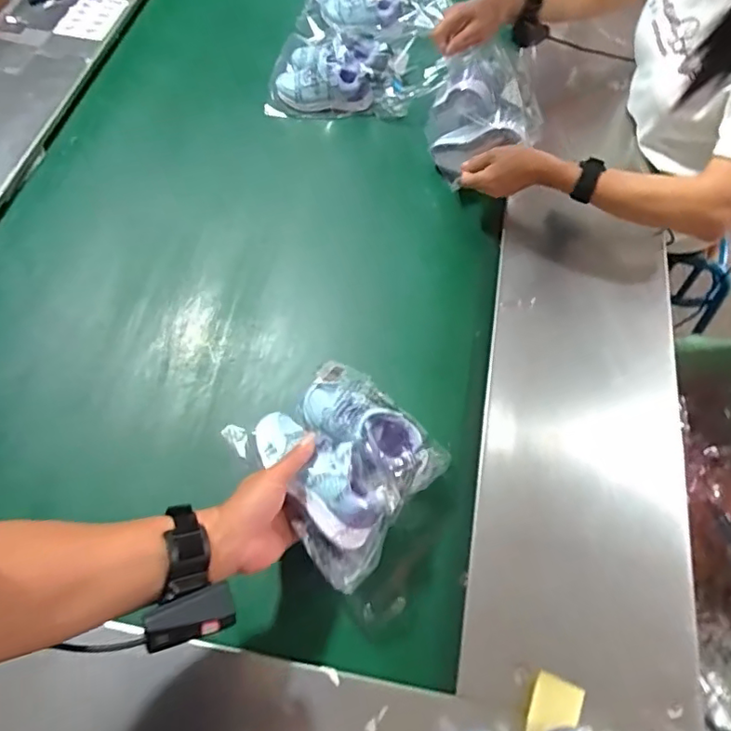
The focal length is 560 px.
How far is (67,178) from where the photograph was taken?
92.5 centimetres

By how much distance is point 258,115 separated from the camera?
1008mm

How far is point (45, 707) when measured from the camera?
23.44 inches

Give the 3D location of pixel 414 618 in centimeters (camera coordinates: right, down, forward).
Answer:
(5.5, 27.5, 64.2)

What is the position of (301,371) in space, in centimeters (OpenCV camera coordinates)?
(-8.7, 0.5, 77.9)

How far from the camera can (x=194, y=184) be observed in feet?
3.114

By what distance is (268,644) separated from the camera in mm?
642

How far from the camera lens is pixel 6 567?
0.433 m

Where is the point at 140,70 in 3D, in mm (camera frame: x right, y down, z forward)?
(-444, -587, 1064)

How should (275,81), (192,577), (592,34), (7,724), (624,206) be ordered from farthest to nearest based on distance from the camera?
1. (592,34)
2. (275,81)
3. (624,206)
4. (7,724)
5. (192,577)

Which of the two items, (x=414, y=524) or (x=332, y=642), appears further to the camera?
(x=414, y=524)

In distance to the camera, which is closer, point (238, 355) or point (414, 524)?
point (414, 524)

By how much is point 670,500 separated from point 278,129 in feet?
2.805

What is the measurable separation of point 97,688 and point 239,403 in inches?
13.09

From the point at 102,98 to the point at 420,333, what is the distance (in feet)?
2.500

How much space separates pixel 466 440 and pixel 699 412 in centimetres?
62.3

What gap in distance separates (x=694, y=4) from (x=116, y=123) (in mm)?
964

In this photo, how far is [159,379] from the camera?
767 millimetres

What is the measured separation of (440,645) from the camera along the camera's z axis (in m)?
0.626

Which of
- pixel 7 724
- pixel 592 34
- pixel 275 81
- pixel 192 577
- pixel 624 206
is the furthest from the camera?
pixel 592 34

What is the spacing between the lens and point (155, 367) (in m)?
0.773

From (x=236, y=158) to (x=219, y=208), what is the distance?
0.388ft

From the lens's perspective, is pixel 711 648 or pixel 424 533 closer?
pixel 424 533
